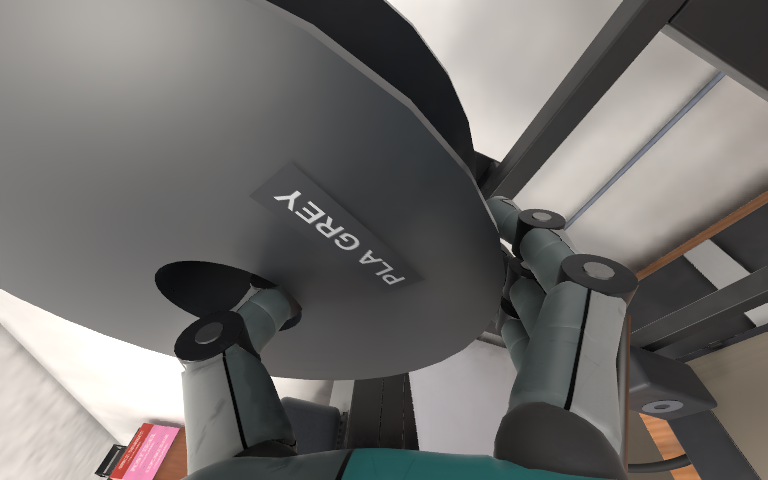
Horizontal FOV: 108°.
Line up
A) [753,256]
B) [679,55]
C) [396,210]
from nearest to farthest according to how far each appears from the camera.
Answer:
[396,210] < [679,55] < [753,256]

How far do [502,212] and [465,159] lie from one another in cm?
3.7

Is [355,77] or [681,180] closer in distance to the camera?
[355,77]

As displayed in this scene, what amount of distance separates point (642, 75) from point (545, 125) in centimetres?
30.3

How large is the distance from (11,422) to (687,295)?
230.0 centimetres

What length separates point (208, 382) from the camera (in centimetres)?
6.5

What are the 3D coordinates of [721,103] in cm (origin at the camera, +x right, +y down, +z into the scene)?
(46.7, -18.9, 38.9)

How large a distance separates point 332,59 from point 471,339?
0.112 meters

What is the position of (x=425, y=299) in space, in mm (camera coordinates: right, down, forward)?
(14, 21, 97)

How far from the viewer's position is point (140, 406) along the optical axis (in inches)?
60.70

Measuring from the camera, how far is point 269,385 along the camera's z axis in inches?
2.75

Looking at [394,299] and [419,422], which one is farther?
[419,422]

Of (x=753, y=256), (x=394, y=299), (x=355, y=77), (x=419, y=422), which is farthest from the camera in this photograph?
(x=419, y=422)

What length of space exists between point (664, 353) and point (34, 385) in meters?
2.194

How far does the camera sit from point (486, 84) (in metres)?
0.395

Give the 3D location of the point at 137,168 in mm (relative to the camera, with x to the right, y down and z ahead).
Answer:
(-56, -16, 64)

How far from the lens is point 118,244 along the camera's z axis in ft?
0.283

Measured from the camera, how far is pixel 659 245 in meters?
0.557

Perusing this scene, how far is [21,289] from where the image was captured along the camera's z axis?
11.5cm

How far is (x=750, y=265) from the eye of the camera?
0.396 m

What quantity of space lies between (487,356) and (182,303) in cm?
80.6

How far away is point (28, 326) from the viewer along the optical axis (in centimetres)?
100.1

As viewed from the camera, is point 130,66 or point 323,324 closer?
point 130,66
